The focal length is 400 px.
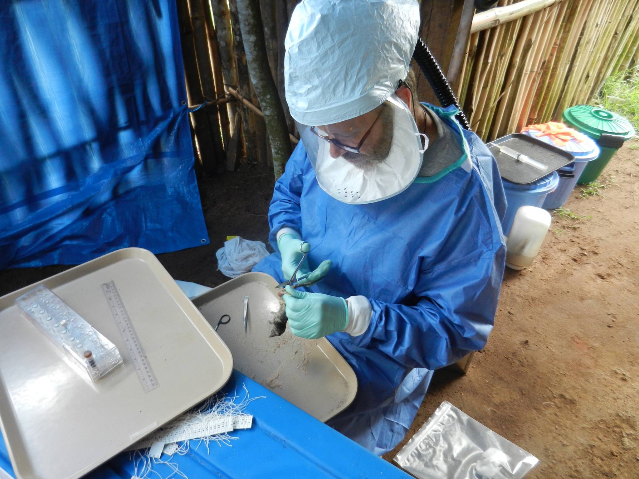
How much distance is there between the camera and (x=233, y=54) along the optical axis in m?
3.64

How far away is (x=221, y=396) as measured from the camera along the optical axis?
1.25m

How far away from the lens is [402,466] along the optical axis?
2.15 meters

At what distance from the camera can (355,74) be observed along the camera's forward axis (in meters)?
1.25

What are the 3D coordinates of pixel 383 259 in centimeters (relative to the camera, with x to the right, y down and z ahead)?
(26, 8, 163)

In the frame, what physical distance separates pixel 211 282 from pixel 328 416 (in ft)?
6.81

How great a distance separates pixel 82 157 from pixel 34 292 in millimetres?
1925

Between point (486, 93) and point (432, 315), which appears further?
point (486, 93)

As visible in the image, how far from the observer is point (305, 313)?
4.84ft

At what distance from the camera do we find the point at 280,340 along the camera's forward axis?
159 centimetres

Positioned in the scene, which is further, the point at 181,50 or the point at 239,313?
the point at 181,50

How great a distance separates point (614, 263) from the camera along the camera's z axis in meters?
3.63

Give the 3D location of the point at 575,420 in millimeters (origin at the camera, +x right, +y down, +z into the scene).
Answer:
(1596, 1132, 2527)

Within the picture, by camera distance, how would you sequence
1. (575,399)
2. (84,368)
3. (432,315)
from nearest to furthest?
(84,368), (432,315), (575,399)

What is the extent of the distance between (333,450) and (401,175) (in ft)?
2.99

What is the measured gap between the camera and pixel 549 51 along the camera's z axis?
4.13 metres

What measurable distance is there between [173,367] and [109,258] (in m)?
0.61

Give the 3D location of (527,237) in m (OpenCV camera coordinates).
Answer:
(1.69, -0.01, 3.29)

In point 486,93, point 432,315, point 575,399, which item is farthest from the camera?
point 486,93

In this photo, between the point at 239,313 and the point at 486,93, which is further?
the point at 486,93

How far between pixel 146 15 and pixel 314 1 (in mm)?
2166

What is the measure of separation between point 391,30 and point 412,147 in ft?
1.24

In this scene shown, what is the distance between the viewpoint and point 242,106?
394 centimetres
